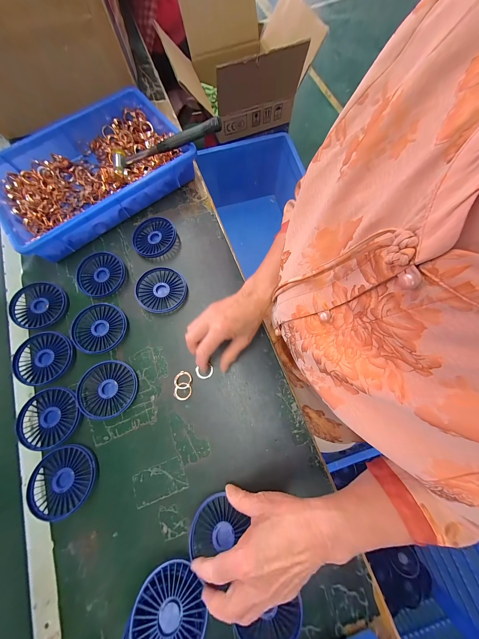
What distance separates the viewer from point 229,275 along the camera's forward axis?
391 millimetres

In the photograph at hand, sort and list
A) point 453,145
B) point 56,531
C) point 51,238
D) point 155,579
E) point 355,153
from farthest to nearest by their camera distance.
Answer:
point 51,238 → point 56,531 → point 155,579 → point 355,153 → point 453,145

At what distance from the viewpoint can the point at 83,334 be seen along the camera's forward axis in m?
0.348

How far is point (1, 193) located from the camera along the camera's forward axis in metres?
0.408

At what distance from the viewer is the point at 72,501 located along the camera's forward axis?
0.930 ft

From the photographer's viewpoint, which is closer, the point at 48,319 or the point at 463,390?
the point at 463,390

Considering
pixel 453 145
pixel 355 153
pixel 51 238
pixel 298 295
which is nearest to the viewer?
pixel 453 145

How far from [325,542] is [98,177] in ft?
2.294

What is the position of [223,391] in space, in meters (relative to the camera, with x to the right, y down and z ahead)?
(-0.026, 0.119, 0.335)

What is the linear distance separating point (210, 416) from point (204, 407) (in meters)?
0.017

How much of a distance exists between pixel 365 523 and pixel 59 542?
40.3 cm

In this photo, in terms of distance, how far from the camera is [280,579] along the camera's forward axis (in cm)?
19.9

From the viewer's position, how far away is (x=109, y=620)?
26.1cm

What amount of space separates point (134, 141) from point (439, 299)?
2.053 ft

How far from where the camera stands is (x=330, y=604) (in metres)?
0.265

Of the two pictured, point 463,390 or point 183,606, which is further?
point 183,606

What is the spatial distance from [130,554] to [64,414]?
0.715 ft

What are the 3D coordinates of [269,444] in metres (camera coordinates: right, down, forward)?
(0.047, 0.194, 0.314)

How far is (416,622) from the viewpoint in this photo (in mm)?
659

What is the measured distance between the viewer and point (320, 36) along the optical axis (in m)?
0.578

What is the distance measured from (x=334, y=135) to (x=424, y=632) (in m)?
1.331

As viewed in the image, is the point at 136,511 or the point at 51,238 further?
the point at 51,238

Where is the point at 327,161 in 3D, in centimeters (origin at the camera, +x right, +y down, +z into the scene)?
(8.7, -15.8, 20.2)
